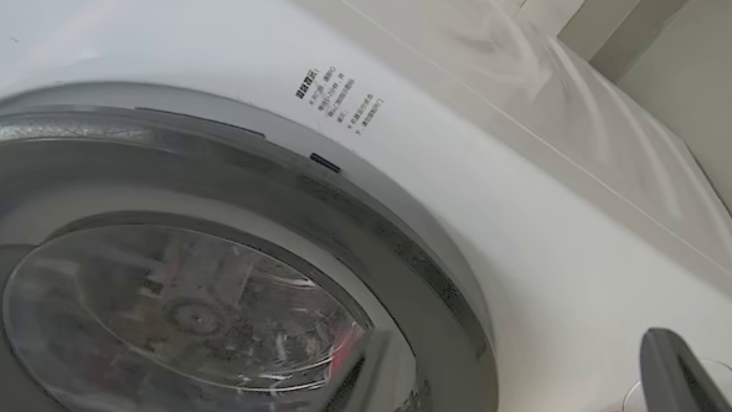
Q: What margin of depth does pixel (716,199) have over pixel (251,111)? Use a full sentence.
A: Depth-wise, pixel (716,199) exceeds pixel (251,111) by 299mm.
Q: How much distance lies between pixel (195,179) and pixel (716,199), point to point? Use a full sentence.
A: Pixel (195,179) and pixel (716,199) sit about 632mm from each other.
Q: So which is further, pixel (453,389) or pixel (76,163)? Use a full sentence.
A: Of pixel (453,389) and pixel (76,163), the one with the larger depth is pixel (453,389).
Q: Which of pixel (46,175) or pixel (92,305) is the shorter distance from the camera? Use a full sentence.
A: Of pixel (46,175) and pixel (92,305), the one in front from the camera's view is pixel (46,175).
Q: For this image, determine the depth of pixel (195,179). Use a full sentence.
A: Looking through the camera, pixel (195,179) is about 408mm away.
